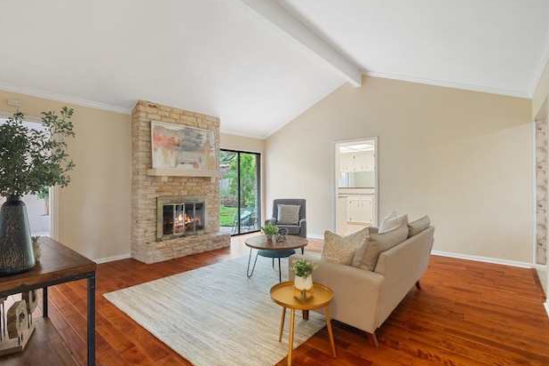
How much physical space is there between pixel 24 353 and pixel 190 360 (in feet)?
3.73

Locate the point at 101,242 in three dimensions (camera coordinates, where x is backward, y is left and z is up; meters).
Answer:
(-4.61, 2.87, -0.99)

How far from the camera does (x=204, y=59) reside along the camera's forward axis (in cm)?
423

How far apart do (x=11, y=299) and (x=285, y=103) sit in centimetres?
542

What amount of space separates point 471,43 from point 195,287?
4.40 meters

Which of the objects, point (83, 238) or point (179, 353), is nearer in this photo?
point (179, 353)

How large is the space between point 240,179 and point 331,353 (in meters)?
5.20

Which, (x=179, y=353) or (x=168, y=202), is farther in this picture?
(x=168, y=202)

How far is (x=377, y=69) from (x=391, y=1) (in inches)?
104

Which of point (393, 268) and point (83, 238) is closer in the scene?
point (393, 268)

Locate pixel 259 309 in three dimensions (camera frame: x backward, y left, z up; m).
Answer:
(-2.88, 0.15, -1.30)

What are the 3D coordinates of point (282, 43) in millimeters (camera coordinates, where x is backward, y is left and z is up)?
(-4322, -130, 2156)

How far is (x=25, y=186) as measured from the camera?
1.53m

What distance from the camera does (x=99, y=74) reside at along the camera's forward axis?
3911mm

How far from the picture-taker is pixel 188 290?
340 centimetres

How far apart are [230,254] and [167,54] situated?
341cm

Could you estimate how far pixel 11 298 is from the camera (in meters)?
3.28

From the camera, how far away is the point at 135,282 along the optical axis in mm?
3660

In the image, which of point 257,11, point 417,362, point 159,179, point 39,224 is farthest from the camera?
point 39,224

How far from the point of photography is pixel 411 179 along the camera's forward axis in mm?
5295

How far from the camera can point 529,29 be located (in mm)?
2715

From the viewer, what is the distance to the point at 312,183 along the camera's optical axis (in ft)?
21.7

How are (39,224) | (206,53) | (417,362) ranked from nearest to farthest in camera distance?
(417,362), (206,53), (39,224)
